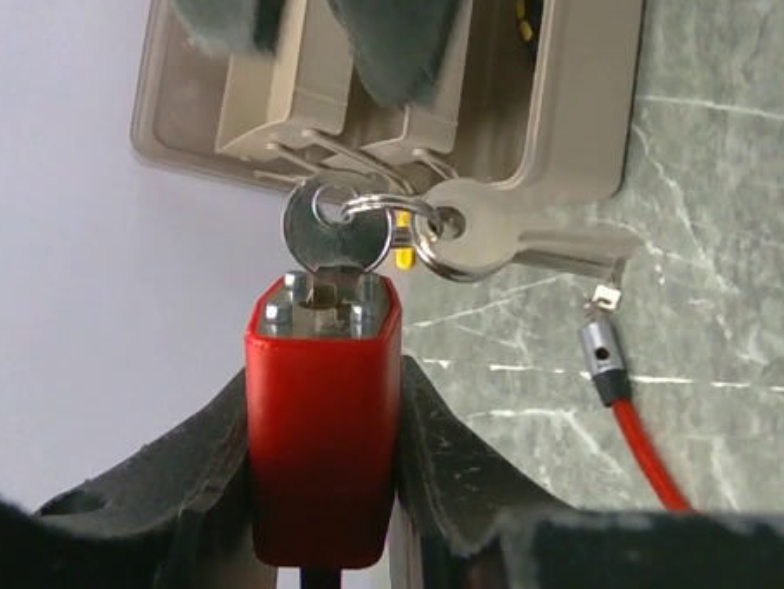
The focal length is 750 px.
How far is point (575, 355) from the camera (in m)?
0.590
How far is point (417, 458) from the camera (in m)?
0.091
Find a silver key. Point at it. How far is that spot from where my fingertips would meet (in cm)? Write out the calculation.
Where the fingertips would meet: pixel (343, 366), depth ≈ 14.9 cm
Silver key: pixel (331, 239), depth ≈ 9.9 cm
Ahead = object depth - fingertip depth = 9.9 - 14.9 = -5.0 cm
Right of the fingertips ≈ 0.0 cm
Down from the fingertips ≈ -2.3 cm
Distance = sqrt(ahead^2 + right^2 + down^2) = sqrt((-5.0)^2 + 0.0^2 + (-2.3)^2) = 5.5 cm
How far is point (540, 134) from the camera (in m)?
0.507
